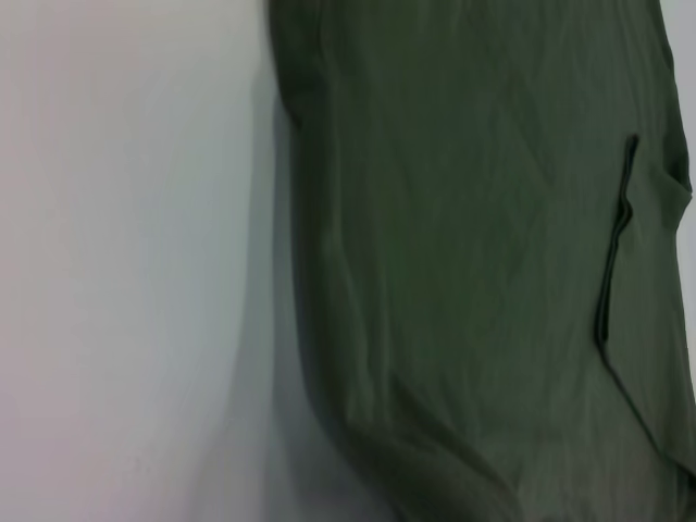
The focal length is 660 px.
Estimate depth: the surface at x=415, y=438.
0.219 meters
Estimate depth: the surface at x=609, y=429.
0.381 meters
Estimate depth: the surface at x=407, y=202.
0.233 meters
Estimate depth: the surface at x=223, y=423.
0.164 meters
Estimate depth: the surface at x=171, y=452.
0.152 meters
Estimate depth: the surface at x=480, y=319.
0.270 meters
